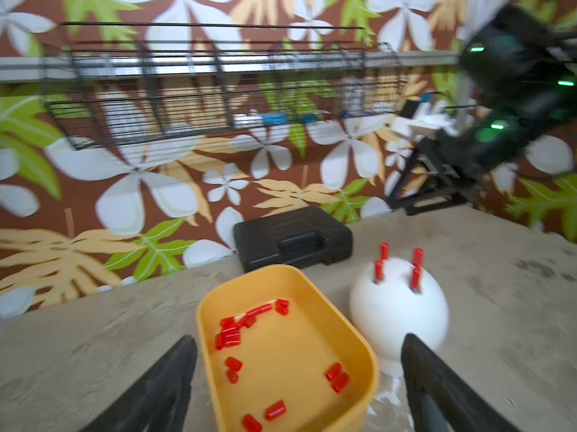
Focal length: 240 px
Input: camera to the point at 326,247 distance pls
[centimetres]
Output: I'd say 49.0 cm.
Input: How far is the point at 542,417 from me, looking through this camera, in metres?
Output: Close to 0.242 m.
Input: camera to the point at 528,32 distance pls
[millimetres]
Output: I'd say 224 mm.
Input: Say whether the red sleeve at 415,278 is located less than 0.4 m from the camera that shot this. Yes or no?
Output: yes
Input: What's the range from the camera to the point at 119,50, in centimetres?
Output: It's 40.7 cm away.
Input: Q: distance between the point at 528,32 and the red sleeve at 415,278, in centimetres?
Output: Estimated: 25.6 cm.
